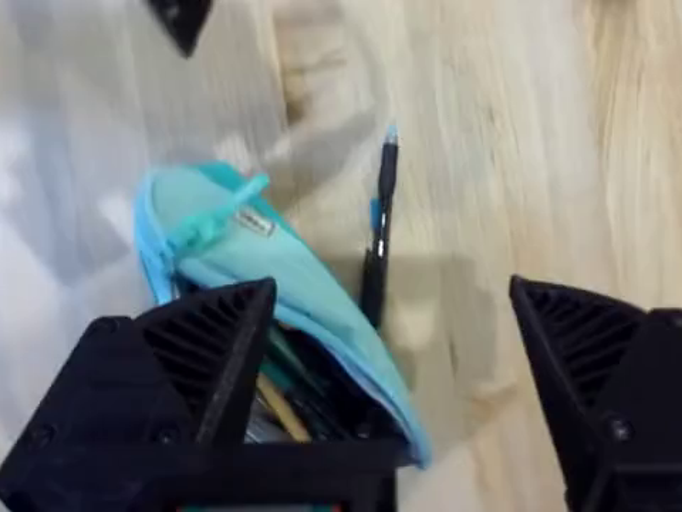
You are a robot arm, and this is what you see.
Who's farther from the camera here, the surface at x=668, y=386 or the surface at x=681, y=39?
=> the surface at x=681, y=39
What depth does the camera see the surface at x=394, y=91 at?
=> 14.3 inches
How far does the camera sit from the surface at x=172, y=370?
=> 6.6 inches
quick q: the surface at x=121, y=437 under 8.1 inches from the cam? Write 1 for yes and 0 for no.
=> 1
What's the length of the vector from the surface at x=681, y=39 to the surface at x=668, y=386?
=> 14.5 inches
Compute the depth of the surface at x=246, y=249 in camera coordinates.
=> 11.4 inches
